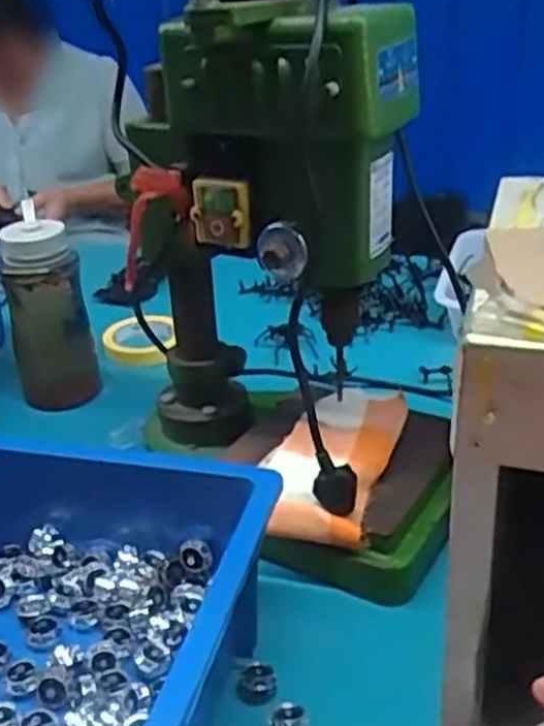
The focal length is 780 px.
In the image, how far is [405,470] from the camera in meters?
0.668

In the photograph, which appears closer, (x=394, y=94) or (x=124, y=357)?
(x=394, y=94)

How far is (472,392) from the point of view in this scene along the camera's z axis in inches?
14.42

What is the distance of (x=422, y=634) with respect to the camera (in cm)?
59.0

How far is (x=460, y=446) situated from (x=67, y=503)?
0.385 m

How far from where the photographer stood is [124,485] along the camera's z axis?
0.619 metres

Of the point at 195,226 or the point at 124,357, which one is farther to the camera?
the point at 124,357

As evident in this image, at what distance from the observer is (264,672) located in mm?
526

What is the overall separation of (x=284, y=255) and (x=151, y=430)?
26.0 centimetres

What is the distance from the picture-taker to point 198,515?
59.8cm

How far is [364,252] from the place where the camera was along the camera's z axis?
1.933 feet

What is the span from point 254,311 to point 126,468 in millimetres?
638

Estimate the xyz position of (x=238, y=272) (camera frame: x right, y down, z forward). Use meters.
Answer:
(-0.050, -0.134, 1.162)

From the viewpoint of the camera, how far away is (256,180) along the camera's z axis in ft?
2.003

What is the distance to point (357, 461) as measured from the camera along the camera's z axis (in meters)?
0.651

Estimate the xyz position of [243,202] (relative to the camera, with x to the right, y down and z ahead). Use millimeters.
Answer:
(-23, -125, 617)

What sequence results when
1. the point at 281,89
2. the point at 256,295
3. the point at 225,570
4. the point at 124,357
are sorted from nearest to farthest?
the point at 225,570 < the point at 281,89 < the point at 124,357 < the point at 256,295

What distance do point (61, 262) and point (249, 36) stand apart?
39.7cm

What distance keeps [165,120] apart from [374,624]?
440 mm

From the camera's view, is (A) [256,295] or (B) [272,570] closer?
(B) [272,570]

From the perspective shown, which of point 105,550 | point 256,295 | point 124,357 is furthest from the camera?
point 256,295

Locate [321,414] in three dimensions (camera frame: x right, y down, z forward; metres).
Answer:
(0.044, 0.047, 0.703)

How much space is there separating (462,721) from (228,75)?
46.6cm
